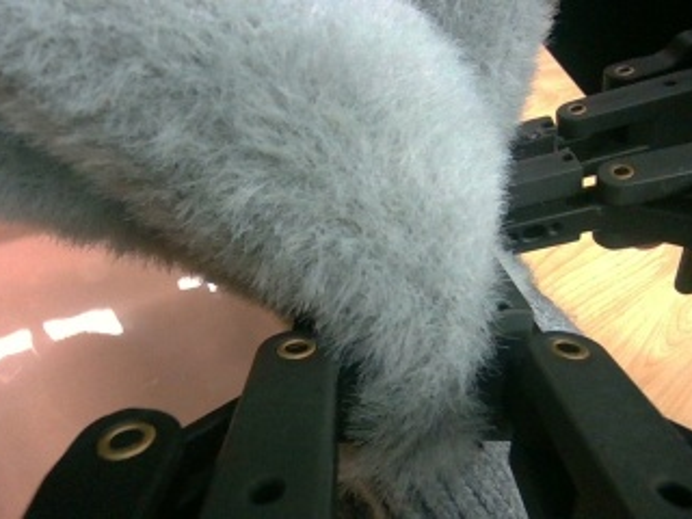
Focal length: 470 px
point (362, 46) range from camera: 0.078 meters
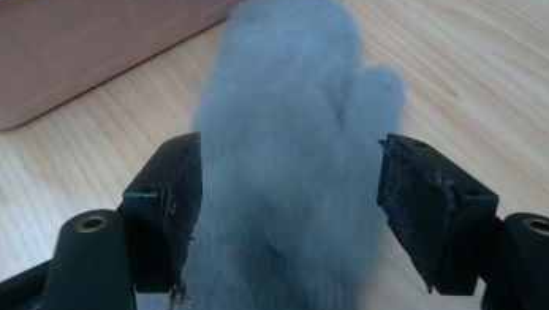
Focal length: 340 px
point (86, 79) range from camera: 0.181 meters
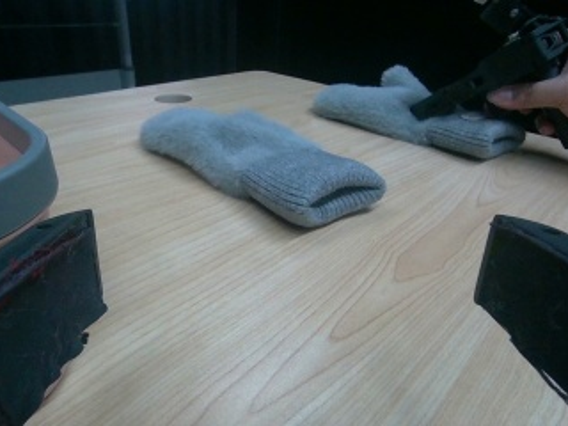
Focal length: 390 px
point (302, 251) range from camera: 0.228 meters
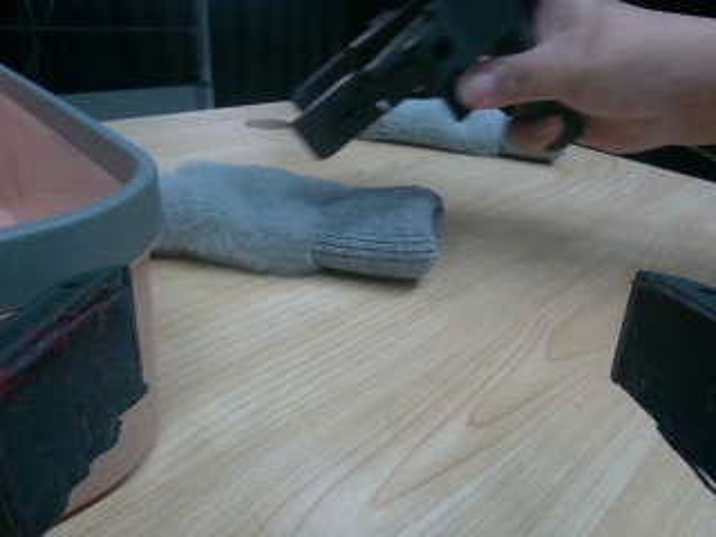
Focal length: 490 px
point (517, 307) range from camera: 0.248 meters
